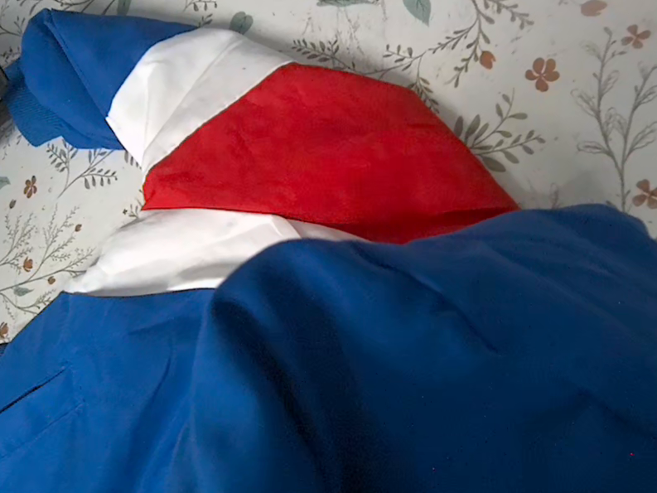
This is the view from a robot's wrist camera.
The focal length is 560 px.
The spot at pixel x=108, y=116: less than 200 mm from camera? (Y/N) N
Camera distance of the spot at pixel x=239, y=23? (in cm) It's about 39.7 cm away.
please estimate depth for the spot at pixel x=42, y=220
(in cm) Somewhere near 45.5 cm.
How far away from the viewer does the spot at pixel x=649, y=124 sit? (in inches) Around 10.7 in.
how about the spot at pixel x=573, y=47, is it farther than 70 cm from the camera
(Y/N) N
